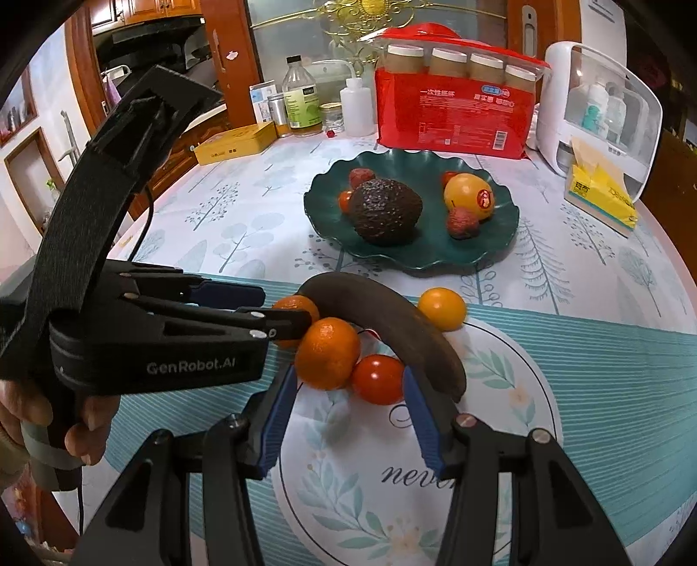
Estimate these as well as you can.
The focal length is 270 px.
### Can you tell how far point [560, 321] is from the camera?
18.2 centimetres

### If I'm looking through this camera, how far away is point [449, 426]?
7.6 centimetres

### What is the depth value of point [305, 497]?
13.0 centimetres

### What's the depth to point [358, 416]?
16.1 centimetres

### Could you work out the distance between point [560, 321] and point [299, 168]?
41.2 centimetres

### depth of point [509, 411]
14.8 centimetres

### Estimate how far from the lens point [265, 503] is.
12.7 centimetres

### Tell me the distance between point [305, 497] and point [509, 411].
14.6 centimetres

